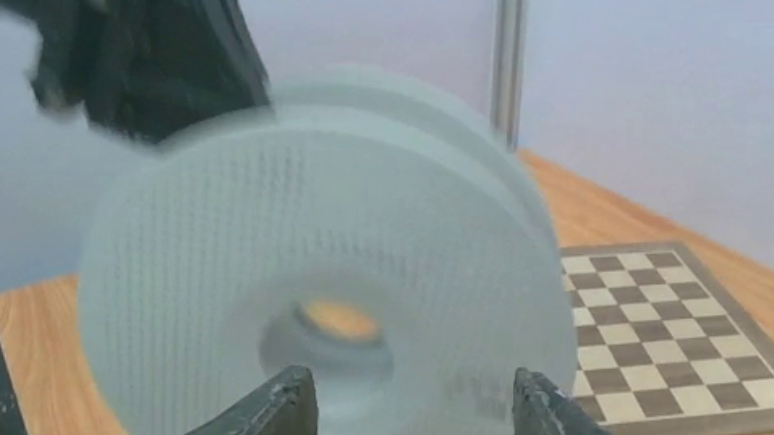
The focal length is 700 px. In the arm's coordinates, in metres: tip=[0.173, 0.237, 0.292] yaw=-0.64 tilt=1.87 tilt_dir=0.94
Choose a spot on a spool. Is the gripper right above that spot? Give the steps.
Spool: pixel (321, 215)
Going straight down, the gripper lands: below the picture
Offset right in the picture ≈ -0.036 m
Offset up in the picture ≈ 0.098 m
Picture right, in the arm's axes = (cos(yaw), sin(yaw)) = (cos(-0.64), sin(-0.64)) = (0.802, -0.597)
Picture up, in the arm's axes = (-sin(yaw), cos(yaw)) = (0.597, 0.802)
Move = offset right × picture right + offset up × picture up = -0.036 × (0.802, -0.597) + 0.098 × (0.597, 0.802) = (0.030, 0.100) m
Target = tip + move = (0.173, 0.237) + (0.030, 0.100) = (0.203, 0.337) m
Distance to move = √(0.030² + 0.100²) = 0.104 m
Lined up (within 0.02 m)? 0.104 ≥ 0.02, so no
